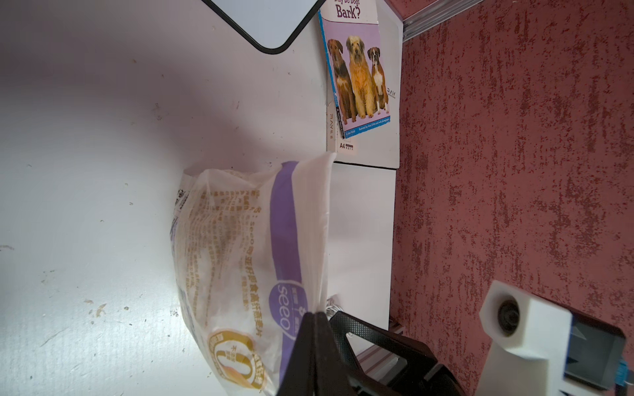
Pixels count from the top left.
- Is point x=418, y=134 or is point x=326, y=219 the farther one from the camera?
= point x=418, y=134
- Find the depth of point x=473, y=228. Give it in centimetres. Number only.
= 47.2
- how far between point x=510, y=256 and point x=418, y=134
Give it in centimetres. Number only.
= 31.4
